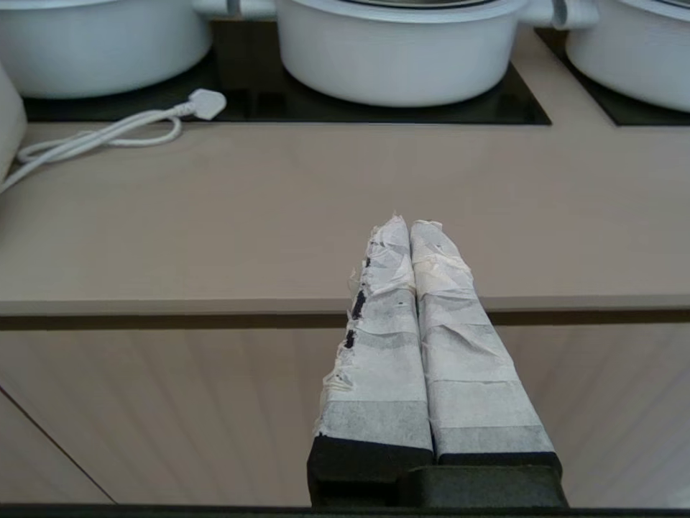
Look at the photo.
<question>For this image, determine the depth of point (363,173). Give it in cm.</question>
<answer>48cm.</answer>
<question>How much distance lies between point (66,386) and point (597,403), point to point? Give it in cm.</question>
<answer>53cm.</answer>
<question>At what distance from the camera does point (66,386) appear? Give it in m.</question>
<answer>0.45m.</answer>
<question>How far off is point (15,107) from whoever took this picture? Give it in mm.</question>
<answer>492mm.</answer>
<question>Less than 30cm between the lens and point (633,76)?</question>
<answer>No.</answer>
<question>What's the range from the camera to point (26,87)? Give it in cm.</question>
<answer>57cm.</answer>
